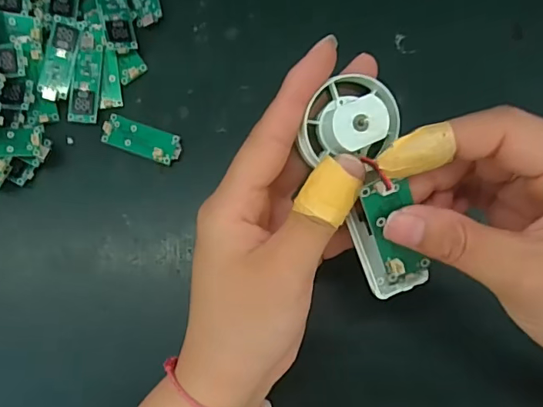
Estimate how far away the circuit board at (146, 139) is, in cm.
30.2
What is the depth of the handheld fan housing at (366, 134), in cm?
19.0
